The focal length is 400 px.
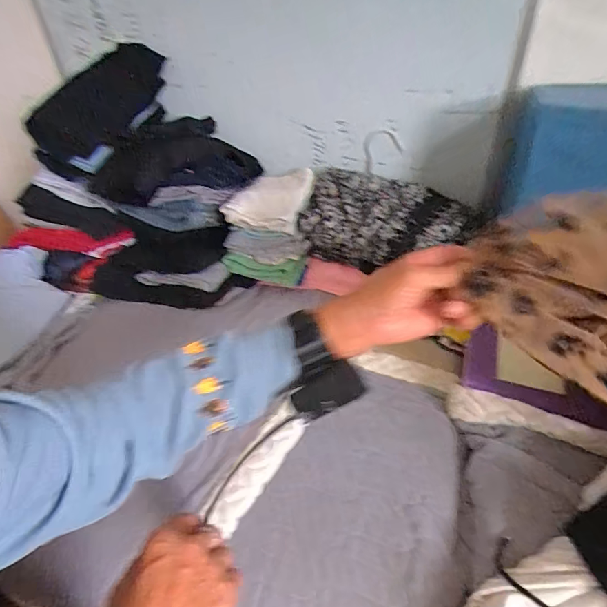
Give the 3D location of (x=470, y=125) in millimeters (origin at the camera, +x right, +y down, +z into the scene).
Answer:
(286, -305, 683)

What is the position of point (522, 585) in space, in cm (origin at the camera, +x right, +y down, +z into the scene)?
(19.5, 25.2, 35.3)

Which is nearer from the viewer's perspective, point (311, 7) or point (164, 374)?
point (164, 374)

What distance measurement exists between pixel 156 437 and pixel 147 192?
21.50 inches

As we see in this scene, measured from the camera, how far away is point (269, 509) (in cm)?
44.3

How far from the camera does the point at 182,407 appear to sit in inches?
12.86

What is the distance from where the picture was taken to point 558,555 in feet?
1.216

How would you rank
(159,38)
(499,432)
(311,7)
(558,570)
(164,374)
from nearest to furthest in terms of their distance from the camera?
(164,374), (558,570), (311,7), (499,432), (159,38)

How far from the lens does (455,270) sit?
35.2 cm

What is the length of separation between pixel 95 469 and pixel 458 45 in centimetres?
74.5

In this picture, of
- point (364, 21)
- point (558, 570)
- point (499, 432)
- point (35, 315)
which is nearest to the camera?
point (558, 570)

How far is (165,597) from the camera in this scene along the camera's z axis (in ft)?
0.859

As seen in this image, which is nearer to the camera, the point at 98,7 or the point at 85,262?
the point at 85,262

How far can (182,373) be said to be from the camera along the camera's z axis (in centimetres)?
33.5

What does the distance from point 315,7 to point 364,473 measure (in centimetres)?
53.7

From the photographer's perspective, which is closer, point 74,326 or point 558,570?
point 558,570

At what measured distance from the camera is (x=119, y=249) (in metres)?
0.811

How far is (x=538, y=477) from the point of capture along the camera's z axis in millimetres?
442

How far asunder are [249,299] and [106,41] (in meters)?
0.680

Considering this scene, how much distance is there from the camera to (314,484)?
1.534 ft

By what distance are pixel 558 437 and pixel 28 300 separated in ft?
2.751

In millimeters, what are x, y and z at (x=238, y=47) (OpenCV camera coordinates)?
(-106, -415, 645)

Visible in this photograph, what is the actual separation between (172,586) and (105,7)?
1.018 m
